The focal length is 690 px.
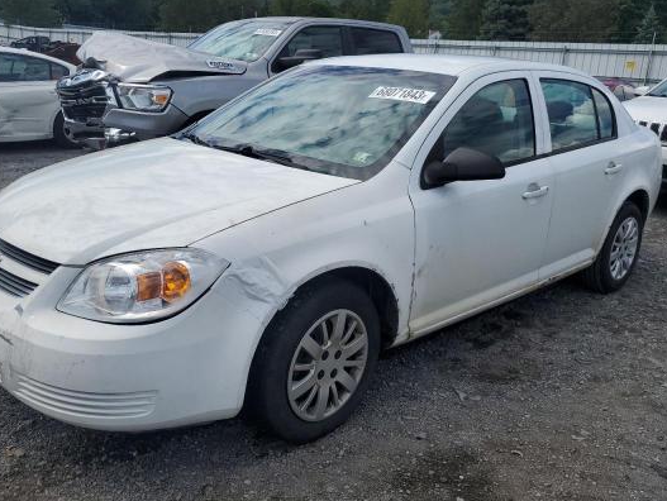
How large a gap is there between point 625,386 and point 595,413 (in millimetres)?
413

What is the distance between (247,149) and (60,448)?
1668 mm

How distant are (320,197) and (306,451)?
1.08 metres

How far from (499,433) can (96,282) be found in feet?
6.27

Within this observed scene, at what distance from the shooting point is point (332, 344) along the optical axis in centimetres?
296

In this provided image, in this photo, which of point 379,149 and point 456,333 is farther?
point 456,333

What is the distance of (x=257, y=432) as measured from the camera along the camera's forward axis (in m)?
3.07

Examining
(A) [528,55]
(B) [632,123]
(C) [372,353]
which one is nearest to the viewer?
(C) [372,353]

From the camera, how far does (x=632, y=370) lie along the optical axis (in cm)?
393

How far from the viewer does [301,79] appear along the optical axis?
415 centimetres

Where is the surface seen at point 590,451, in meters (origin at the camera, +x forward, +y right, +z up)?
(3.10, 1.14, -0.89)

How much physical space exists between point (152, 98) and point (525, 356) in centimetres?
431

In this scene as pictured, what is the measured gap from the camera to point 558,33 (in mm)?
58985

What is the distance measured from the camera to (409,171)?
3.22 meters

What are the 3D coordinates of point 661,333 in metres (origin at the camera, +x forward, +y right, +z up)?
(4.47, 2.11, -0.53)

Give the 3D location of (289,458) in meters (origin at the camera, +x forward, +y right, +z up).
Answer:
(2.91, -0.19, -0.87)

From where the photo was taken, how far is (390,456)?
297cm

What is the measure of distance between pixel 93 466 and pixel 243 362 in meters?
0.79

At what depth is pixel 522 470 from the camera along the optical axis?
292cm

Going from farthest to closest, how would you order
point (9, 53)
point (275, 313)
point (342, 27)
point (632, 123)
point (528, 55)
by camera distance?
point (528, 55), point (9, 53), point (342, 27), point (632, 123), point (275, 313)

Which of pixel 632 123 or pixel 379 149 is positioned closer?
pixel 379 149

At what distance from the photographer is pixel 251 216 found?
271 cm
